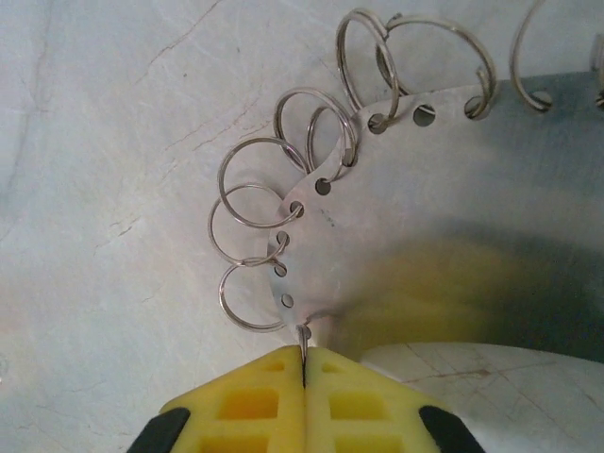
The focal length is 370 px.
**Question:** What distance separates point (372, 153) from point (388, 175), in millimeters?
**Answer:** 6

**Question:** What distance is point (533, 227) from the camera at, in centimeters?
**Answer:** 7.3

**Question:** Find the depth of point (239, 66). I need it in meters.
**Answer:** 0.101

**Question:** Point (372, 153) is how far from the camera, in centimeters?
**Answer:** 8.6

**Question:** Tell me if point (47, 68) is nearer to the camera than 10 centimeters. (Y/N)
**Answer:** N

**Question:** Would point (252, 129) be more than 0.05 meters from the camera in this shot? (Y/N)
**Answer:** Y

